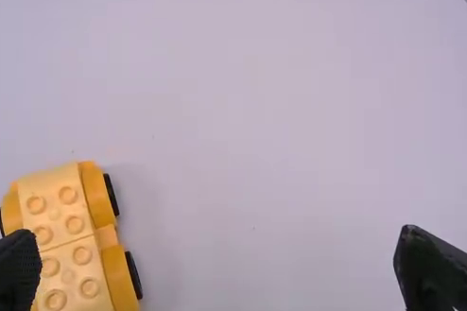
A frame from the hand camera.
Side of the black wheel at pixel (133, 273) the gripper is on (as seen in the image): right
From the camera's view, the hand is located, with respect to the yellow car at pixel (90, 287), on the right.
